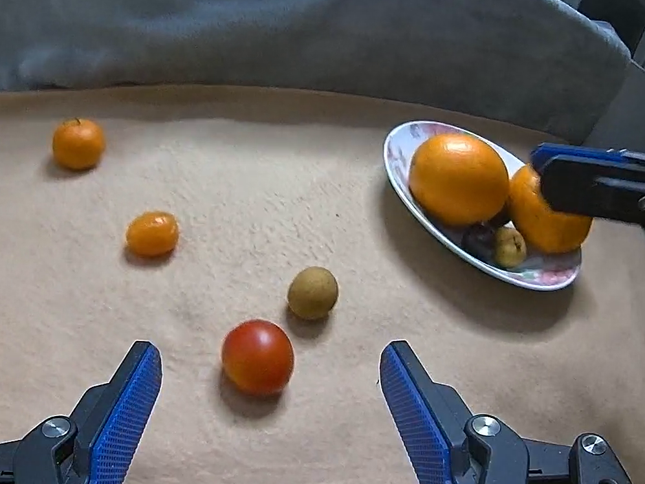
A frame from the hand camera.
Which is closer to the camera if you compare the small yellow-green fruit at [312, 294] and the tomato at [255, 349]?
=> The tomato
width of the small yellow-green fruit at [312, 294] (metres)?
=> 0.024 m
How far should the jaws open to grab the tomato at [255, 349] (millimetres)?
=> 30 mm
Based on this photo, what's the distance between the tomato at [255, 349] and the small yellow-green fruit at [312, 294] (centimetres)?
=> 4.6 cm
